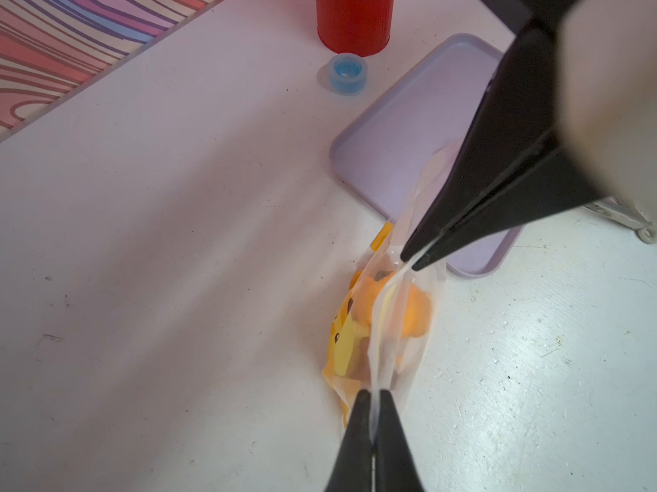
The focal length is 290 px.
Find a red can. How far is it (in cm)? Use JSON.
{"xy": [354, 12], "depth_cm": 36.8}
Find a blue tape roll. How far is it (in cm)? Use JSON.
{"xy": [348, 66], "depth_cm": 38.4}
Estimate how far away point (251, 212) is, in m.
0.302
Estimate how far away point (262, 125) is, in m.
0.347
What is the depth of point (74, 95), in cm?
34.4
